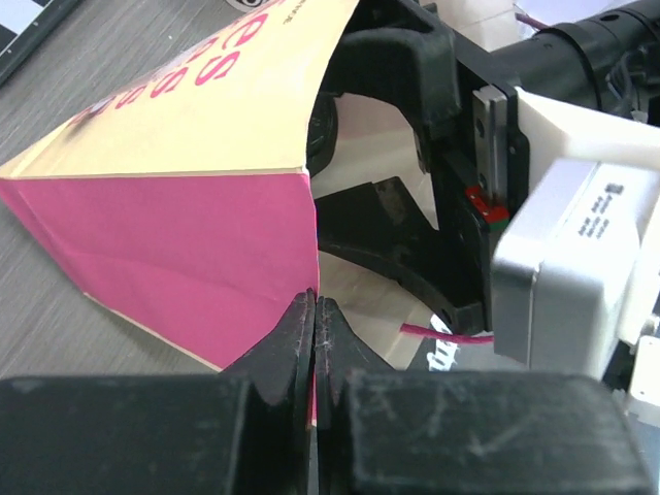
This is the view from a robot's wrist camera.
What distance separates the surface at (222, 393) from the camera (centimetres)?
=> about 3.3 centimetres
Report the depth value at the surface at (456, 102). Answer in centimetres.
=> about 11.9 centimetres
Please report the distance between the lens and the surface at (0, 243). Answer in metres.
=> about 0.339 metres
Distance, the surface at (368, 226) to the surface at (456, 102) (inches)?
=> about 4.1 inches
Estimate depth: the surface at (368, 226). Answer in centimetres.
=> about 21.8 centimetres
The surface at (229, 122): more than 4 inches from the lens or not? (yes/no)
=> yes
